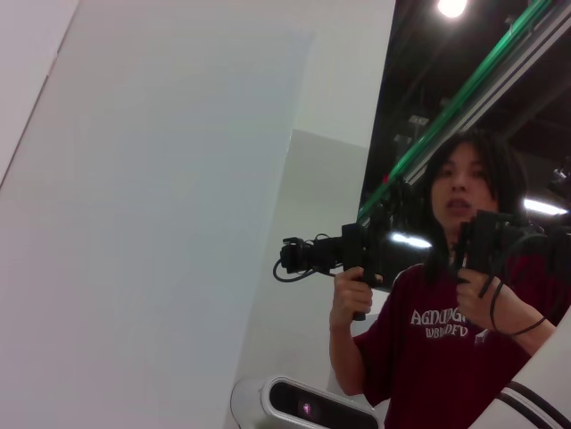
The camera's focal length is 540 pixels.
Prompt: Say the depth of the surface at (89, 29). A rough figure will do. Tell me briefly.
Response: Looks like 35 inches.

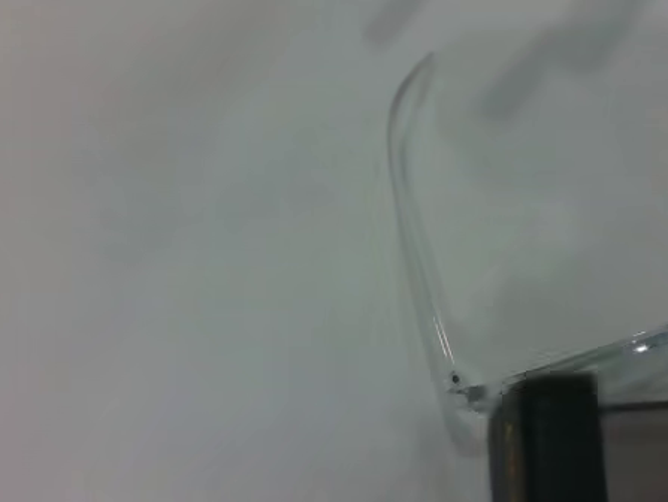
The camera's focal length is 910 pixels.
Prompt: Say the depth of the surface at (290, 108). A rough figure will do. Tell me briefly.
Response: Looks like 14 inches.

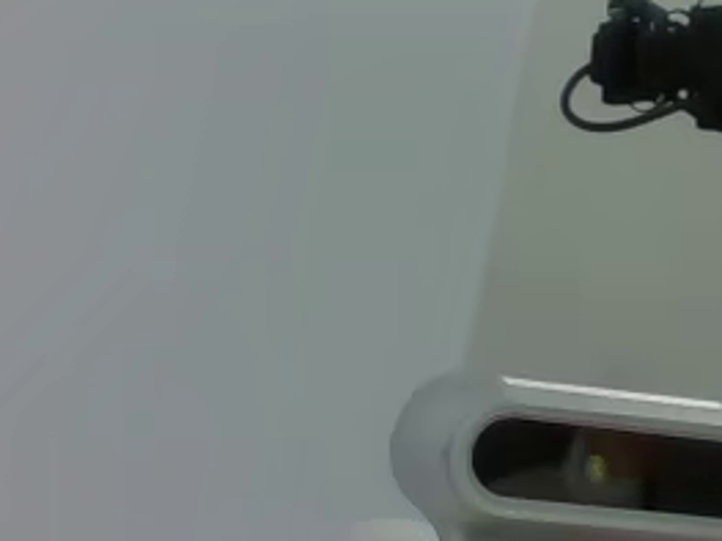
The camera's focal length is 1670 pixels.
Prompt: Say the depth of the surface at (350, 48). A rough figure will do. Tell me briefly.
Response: Looks like 34 inches.

